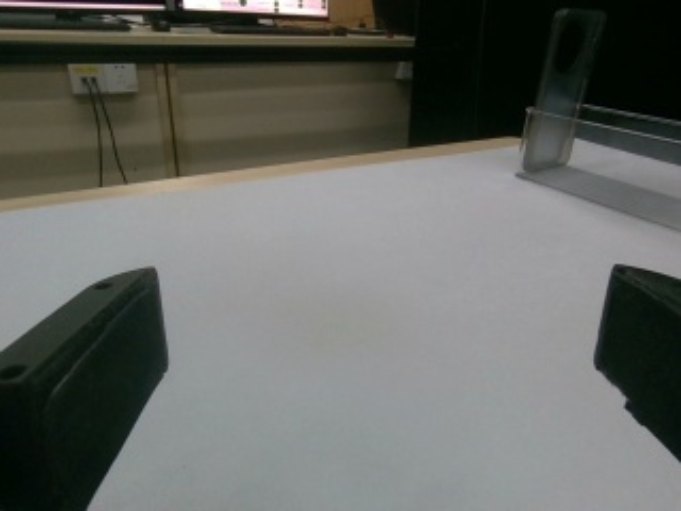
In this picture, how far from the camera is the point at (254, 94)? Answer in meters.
1.58 m from the camera.

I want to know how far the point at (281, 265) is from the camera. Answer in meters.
Depth: 0.31 m.

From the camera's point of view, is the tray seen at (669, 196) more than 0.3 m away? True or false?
true

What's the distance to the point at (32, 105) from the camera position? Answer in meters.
I'd say 1.23 m.

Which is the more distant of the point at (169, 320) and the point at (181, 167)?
That's the point at (181, 167).

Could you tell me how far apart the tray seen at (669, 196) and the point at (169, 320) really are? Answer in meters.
Best guess: 0.48 m.

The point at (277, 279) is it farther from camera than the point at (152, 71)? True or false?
false

